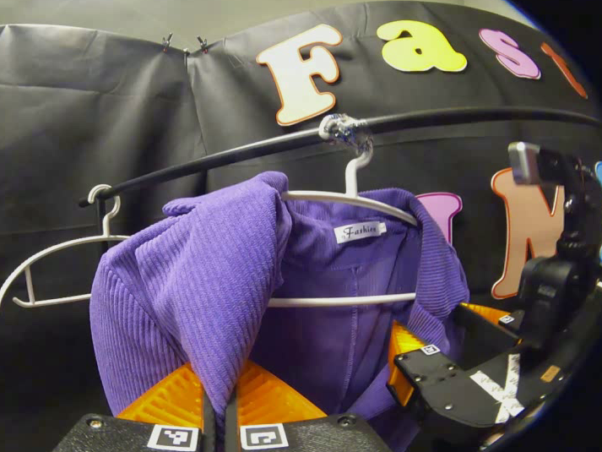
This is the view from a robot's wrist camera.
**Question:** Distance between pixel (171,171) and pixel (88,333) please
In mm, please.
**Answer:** Approximately 419 millimeters.

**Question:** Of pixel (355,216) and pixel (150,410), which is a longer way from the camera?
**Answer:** Pixel (355,216).

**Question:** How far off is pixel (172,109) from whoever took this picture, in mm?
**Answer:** Approximately 651 millimeters.

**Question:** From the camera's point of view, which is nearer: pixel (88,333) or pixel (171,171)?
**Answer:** Pixel (171,171).

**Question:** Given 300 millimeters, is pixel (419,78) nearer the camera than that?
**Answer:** No.

